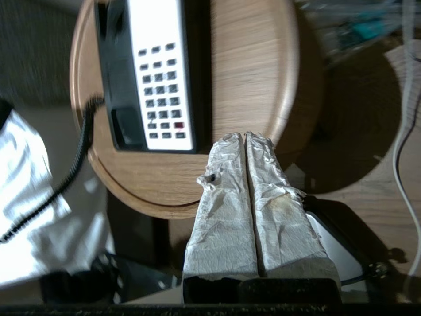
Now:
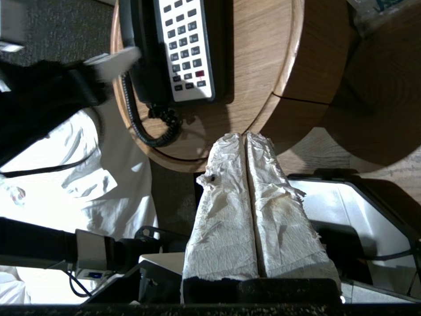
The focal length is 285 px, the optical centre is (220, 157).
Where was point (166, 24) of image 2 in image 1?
[140, 69]
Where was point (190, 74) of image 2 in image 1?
[167, 123]
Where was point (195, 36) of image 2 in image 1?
[174, 86]
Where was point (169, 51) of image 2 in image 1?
[144, 96]
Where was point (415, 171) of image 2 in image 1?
[364, 194]
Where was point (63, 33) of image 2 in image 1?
[6, 40]
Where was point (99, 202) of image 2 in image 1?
[48, 227]
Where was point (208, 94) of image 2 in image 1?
[188, 147]
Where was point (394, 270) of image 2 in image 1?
[349, 294]
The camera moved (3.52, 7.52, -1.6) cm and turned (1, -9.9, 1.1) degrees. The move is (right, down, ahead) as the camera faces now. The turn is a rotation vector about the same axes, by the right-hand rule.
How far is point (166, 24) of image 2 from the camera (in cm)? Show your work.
In image 1: (140, 69)
Lens distortion: small
Without the rotation = (140, 69) rotated by (-1, 9.9, -1.1) degrees = (190, 78)
Disparity in y = 78 - 24 = 54 px
Pixels from centre = 78 - 157 = -79 px
Depth = (focal length * move down - pixels from centre * move ahead) / disparity = (285 * 7.52 - (-79) * (-1.6)) / 54 = (2143.2 - 126.4) / 54 = 2016.8 / 54 = 37.3 cm
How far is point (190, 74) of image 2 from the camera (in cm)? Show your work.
In image 1: (167, 123)
Lens distortion: small
Without the rotation = (167, 123) rotated by (-1, 9.9, -1.1) degrees = (216, 129)
Disparity in y = 129 - 74 = 55 px
Pixels from centre = 129 - 157 = -28 px
Depth = (focal length * move down - pixels from centre * move ahead) / disparity = (285 * 7.52 - (-28) * (-1.6)) / 55 = (2143.2 - 44.8) / 55 = 2098.4 / 55 = 38.2 cm
